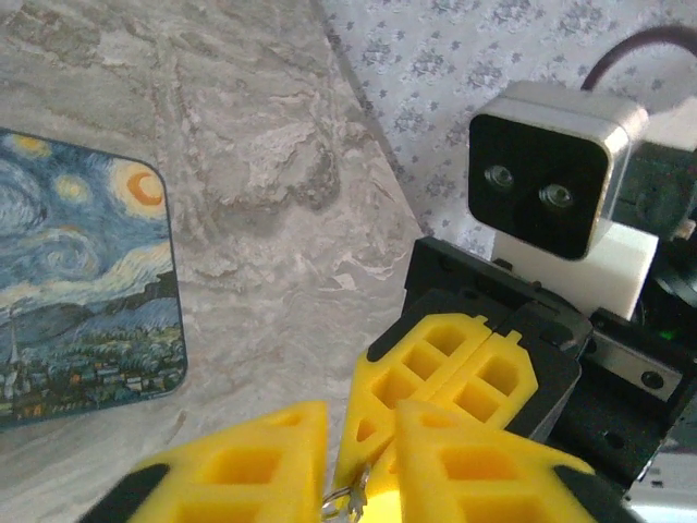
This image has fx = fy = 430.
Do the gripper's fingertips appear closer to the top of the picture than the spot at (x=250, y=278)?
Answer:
no
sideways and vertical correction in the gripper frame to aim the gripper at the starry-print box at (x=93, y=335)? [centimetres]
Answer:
12.0 to the left and 4.0 down
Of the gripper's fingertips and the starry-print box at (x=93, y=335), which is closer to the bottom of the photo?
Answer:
the gripper's fingertips
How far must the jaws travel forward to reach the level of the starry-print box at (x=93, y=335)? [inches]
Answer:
3.5
